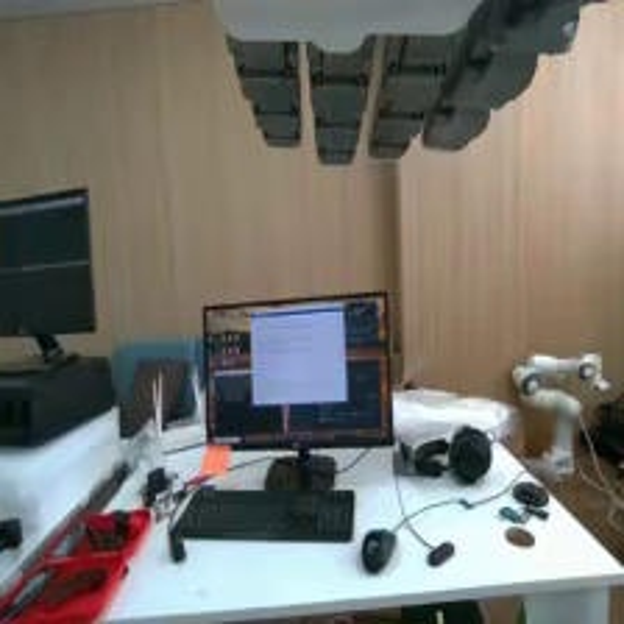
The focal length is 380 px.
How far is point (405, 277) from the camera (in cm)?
260.7
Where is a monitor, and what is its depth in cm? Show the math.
Position in the image: (299, 374)
Endpoints: (206, 385), (387, 374)
Apparent size = √((387 - 206)² + (385 - 374)²) = 181 px
Physical size ≈ 52.4 cm
Depth = focal length · physical size / apparent size = 380 · 52.4 / 181 = 110.0 cm
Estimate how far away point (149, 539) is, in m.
0.923
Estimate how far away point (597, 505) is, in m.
2.298
